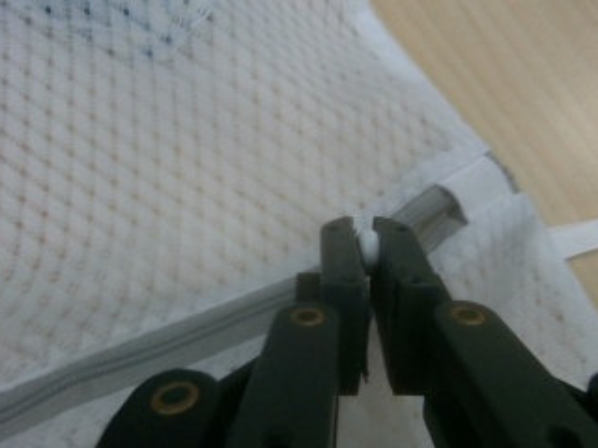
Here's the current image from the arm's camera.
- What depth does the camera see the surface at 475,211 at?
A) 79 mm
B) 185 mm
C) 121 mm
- C
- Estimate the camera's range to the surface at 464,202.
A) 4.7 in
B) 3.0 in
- A
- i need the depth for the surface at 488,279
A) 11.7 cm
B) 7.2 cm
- A
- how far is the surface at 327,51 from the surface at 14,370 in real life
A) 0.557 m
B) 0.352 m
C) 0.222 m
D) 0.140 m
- D
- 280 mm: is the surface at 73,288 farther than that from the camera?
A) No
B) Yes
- A
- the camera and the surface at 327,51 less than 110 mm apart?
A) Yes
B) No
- B
